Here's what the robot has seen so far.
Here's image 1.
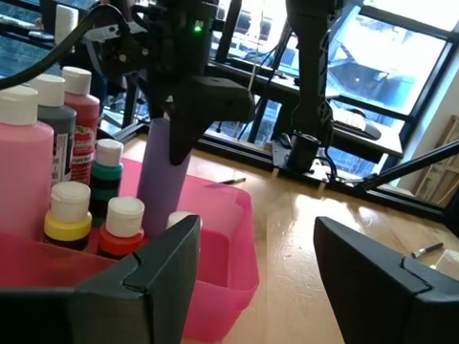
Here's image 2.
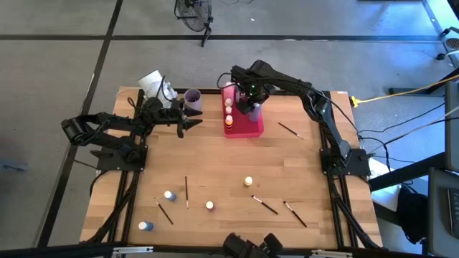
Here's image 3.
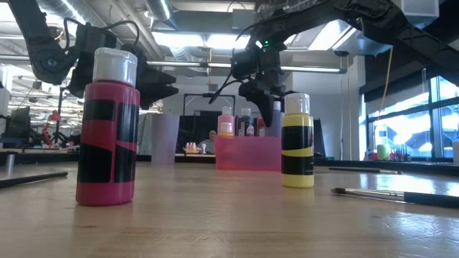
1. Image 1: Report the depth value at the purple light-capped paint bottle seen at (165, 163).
It's roughly 33.0 centimeters from the lens.
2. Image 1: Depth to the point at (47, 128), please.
Roughly 23.2 centimeters from the viewpoint.
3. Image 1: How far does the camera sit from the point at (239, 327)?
28.6 centimeters, roughly.
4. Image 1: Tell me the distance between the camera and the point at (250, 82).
Depth: 107.9 centimeters.
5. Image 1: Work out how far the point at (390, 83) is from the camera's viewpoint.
Estimated at 333.5 centimeters.
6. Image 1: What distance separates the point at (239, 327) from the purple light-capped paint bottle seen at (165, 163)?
The distance is about 17.7 centimeters.
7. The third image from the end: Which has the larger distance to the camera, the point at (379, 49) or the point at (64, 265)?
The point at (379, 49), by depth.
